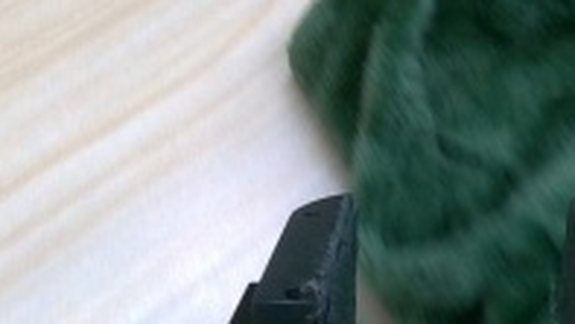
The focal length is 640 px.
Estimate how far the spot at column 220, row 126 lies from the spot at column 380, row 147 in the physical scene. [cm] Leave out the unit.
6.8
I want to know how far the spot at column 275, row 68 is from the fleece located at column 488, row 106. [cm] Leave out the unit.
8.3
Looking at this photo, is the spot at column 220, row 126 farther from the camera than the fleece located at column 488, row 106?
yes
